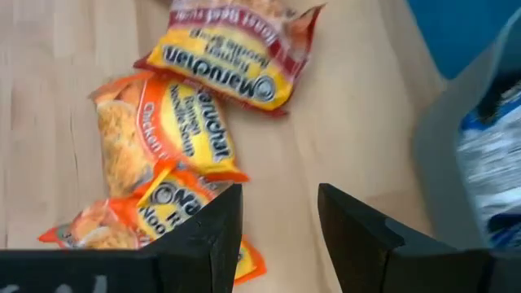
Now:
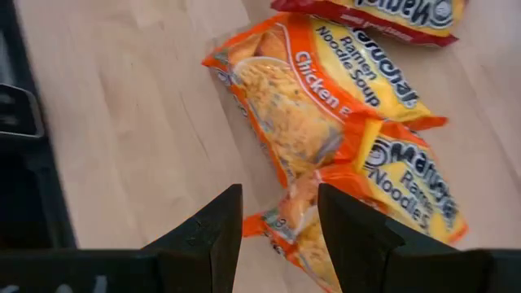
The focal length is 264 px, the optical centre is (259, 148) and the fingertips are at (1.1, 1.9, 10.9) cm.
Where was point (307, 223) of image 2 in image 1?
[94, 238]
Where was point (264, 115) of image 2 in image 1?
[106, 147]
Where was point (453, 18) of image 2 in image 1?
[277, 96]
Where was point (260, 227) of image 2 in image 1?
[54, 236]
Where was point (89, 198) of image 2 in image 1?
out of view
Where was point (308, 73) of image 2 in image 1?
[147, 121]
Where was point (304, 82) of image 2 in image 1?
[141, 127]
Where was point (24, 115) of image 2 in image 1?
out of view
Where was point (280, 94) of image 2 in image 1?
[121, 134]
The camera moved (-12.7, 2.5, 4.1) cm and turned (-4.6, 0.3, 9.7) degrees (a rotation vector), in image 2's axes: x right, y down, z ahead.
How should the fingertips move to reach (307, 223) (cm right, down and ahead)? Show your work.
Same point in image 1: (94, 238)
Lens distortion: small
Corrected for the turn = (94, 238) rotated by (4.6, -0.3, -9.7) degrees = (112, 241)
Parallax in x = 112 − 307 = -195 px
Pixels from centre = 112 − 259 = -147 px
Depth = (focal length × move right − pixels from centre × move ahead) / parallax = (264 × (-12.7) − (-147) × 4.1) / (-195) = (-3352.8 − (-602.7)) / (-195) = -2750.1 / (-195) = 14.1 cm
Right of the camera = (x − centre x) × depth / focal length = (307 − 259) × 14.1 / 264 = 2.6 cm
Down from the camera = (y − centre y) × depth / focal length = (223 − 148) × 14.1 / 264 = 4.0 cm
From the fingertips = (right, down, depth) − fingertips = (2.6, 4.0, 14.1) − (1.1, 1.9, 10.9) = (1.5, 2.1, 3.2) cm
If I closed now, would that point be between the fingertips? no
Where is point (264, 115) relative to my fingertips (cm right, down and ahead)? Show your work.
Same point in image 1: (106, 147)
Lens distortion: small
Corrected for the turn = (106, 147) rotated by (4.6, -0.3, -9.7) degrees = (104, 152)
Parallax in x = 104 − 264 = -160 px
Pixels from centre = 104 − 259 = -155 px
Depth = (focal length × move right − pixels from centre × move ahead) / parallax = (264 × (-12.7) − (-155) × 4.1) / (-160) = (-3352.8 − (-635.5)) / (-160) = -2717.3 / (-160) = 17.0 cm
Right of the camera = (x − centre x) × depth / focal length = (264 − 259) × 17.0 / 264 = 0.3 cm
Down from the camera = (y − centre y) × depth / focal length = (115 − 148) × 17.0 / 264 = -2.1 cm
From the fingertips = (right, down, depth) − fingertips = (0.3, -2.1, 17.0) − (1.1, 1.9, 10.9) = (-0.8, -4.0, 6.1) cm
If I closed now, would that point be between the fingertips? no
